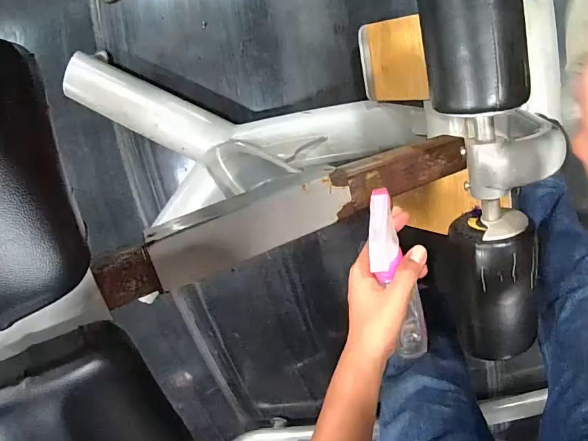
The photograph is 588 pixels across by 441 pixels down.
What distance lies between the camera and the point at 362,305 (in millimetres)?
401

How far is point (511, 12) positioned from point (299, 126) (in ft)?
1.853

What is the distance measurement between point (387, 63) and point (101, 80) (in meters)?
0.700

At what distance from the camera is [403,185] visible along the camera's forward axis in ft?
1.798

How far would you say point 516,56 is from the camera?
0.383m

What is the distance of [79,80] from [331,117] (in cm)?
65.7

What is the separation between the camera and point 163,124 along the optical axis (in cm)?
95.5

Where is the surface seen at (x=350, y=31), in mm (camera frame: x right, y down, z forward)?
(104, -407, 856)

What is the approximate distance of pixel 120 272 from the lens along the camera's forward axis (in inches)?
17.11

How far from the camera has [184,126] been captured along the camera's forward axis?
95.6 centimetres

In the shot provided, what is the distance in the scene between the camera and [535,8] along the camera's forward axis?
65.4cm

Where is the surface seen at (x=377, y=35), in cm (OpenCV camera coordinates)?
(14.3, -35.3, 74.6)

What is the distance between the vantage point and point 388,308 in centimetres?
37.7

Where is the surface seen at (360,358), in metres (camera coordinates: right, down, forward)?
(0.058, 0.129, 0.384)

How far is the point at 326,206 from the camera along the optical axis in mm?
506
